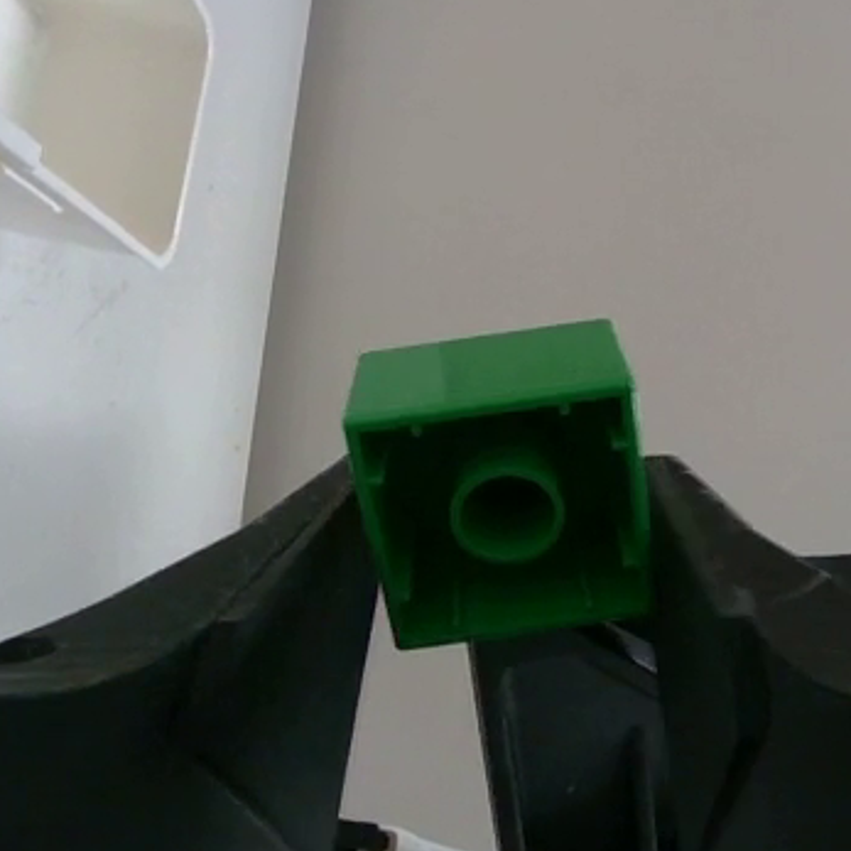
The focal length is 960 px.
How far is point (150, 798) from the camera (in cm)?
6.3
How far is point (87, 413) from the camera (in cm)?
42.8
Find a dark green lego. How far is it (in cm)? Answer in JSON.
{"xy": [494, 445], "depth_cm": 11.7}
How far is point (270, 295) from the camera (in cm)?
78.0
